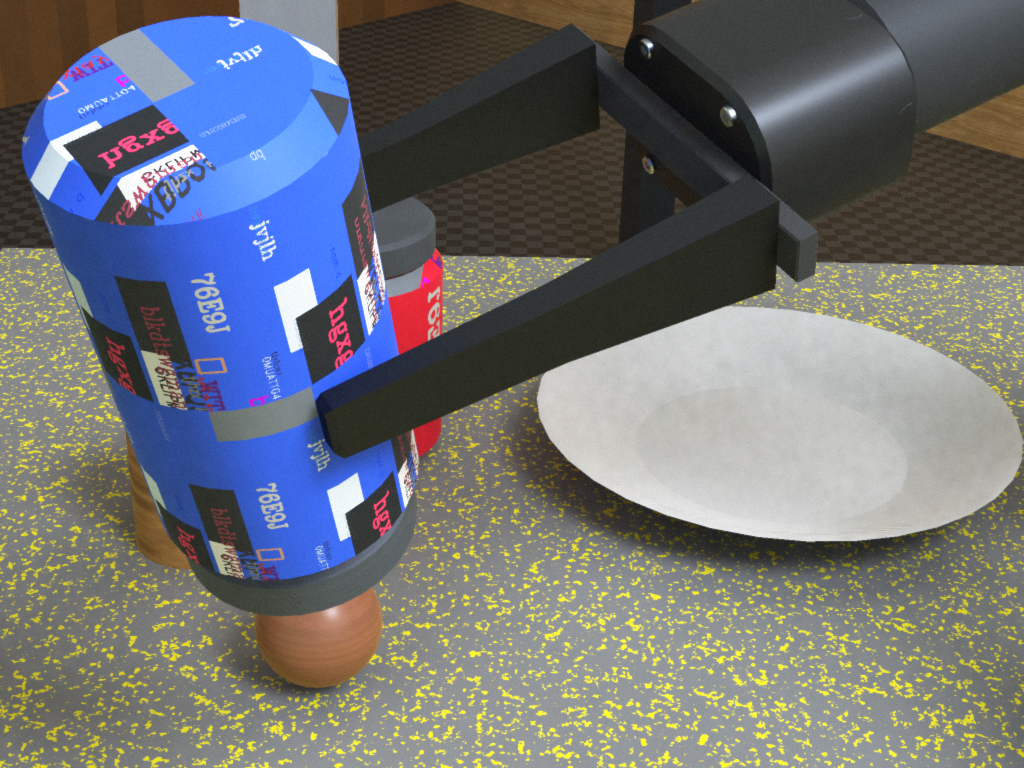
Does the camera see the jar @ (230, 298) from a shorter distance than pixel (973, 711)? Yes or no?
yes
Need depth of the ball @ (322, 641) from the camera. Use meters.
Approximately 0.51 meters.
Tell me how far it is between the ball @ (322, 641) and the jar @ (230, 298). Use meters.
Around 0.23 meters.
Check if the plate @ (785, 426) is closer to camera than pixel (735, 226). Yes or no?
no
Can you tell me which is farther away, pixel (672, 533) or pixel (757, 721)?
pixel (672, 533)
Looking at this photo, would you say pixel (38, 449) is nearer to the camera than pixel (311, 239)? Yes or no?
no
